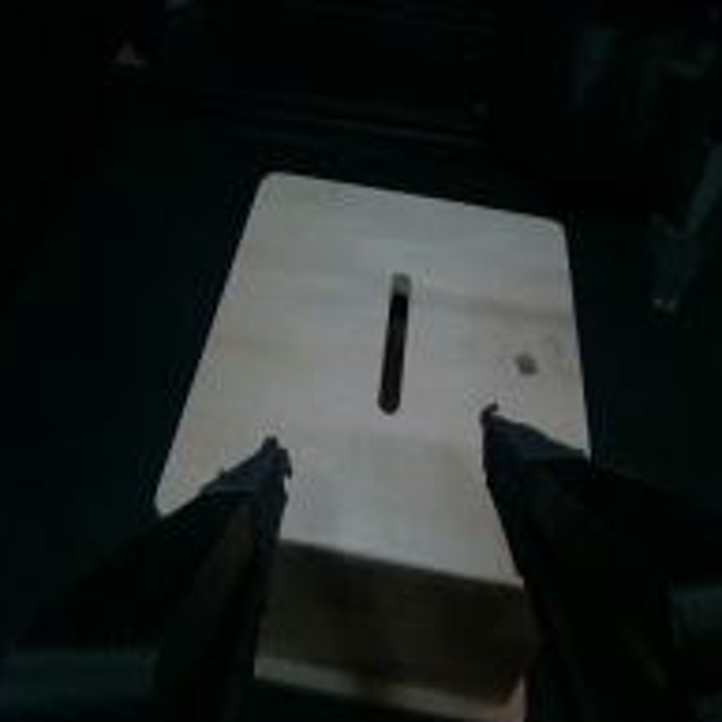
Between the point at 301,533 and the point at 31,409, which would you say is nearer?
the point at 301,533

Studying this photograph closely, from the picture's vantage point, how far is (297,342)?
237 millimetres

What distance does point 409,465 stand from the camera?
0.209 m

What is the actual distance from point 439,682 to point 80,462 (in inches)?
8.31

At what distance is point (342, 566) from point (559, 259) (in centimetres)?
14.7

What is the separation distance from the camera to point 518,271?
0.262 metres

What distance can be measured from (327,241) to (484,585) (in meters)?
0.135

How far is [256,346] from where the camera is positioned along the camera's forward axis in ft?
0.770

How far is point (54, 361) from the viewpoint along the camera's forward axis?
0.361 metres

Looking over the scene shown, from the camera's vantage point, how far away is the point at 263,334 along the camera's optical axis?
23.8 centimetres

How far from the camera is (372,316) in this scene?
245mm

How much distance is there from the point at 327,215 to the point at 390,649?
0.485 feet

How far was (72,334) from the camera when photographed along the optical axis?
1.221ft

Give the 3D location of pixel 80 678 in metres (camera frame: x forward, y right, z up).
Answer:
(0.070, -0.033, -0.028)

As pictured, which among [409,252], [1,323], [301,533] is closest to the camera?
[301,533]

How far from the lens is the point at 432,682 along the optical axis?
0.824 ft

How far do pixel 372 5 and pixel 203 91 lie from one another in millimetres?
221

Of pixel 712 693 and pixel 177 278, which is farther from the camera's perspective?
pixel 177 278

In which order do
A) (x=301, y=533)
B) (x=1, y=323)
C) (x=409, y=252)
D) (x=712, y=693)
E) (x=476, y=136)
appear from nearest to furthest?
(x=712, y=693)
(x=301, y=533)
(x=409, y=252)
(x=1, y=323)
(x=476, y=136)

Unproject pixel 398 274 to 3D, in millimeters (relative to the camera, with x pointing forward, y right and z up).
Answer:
(259, 17, 28)

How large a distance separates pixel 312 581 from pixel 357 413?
0.158 ft

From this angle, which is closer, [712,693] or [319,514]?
[712,693]

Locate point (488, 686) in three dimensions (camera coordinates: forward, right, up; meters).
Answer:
(0.244, 0.053, -0.103)
